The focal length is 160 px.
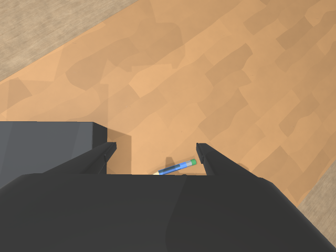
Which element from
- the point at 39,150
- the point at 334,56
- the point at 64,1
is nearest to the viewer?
the point at 39,150

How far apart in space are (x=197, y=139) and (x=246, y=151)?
4.37 inches

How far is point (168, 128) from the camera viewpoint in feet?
1.00

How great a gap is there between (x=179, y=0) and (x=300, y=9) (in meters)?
0.31

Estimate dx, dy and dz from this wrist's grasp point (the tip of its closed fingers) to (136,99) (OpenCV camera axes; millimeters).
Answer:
(-50, -67, 163)

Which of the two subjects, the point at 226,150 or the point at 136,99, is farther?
the point at 226,150

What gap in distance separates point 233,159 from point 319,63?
33.4 centimetres

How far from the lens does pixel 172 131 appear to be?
30.6cm

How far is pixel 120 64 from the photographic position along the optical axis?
29.9 cm

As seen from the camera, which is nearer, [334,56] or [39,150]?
[39,150]

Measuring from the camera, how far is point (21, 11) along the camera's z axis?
103.9cm

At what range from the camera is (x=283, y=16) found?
383 millimetres

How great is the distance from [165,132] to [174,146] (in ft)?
0.10

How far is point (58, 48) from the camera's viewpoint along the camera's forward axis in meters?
0.28

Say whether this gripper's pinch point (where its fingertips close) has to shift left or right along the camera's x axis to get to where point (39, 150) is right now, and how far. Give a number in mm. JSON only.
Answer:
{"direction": "left", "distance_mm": 134}

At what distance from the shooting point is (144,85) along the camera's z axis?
0.996 feet

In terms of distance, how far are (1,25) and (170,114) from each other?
4.647 feet

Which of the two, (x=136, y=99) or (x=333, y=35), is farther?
(x=333, y=35)

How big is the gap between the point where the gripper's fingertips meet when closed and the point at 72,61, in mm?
254

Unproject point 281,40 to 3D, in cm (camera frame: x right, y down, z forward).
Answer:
(26.9, -20.2, 37.5)

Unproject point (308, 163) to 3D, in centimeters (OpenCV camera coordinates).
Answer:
(31.6, 8.4, 35.7)

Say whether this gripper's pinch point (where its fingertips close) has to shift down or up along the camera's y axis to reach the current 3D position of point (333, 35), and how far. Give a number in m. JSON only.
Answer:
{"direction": "up", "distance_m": 0.250}

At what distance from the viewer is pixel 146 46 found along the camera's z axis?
31.2 cm

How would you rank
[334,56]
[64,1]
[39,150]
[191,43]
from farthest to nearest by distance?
[64,1] > [334,56] > [191,43] > [39,150]

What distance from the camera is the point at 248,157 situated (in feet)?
1.09

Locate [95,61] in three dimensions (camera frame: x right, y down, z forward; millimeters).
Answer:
(-132, -117, 291)

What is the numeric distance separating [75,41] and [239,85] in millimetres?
332
